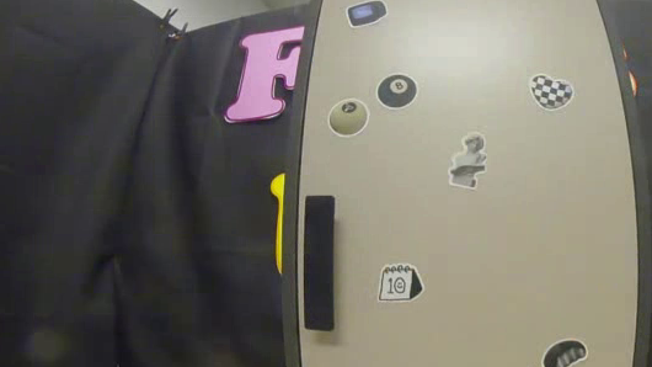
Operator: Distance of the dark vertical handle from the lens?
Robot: That's 39.2cm.
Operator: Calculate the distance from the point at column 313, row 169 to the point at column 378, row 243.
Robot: The distance is about 11.2cm.
